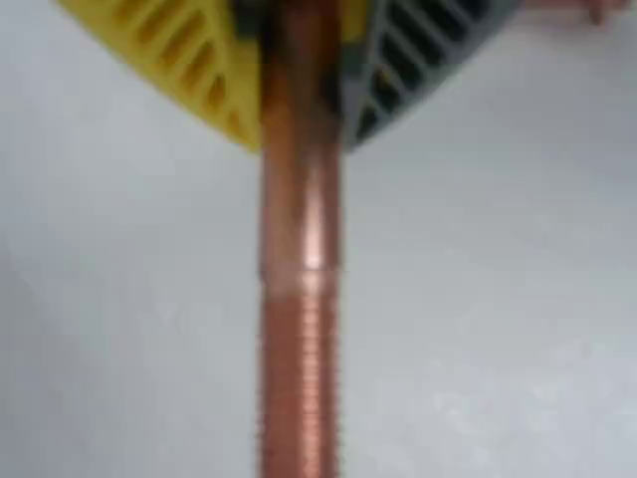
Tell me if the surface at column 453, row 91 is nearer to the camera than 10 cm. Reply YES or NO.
NO.
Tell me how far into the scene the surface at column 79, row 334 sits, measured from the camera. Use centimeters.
23.1 cm.
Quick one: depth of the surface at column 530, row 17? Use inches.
7.7 in.
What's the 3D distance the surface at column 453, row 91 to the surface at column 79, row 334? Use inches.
8.5 in.
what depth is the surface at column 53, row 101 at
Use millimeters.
187 mm.
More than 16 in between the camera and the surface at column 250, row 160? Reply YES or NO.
NO.
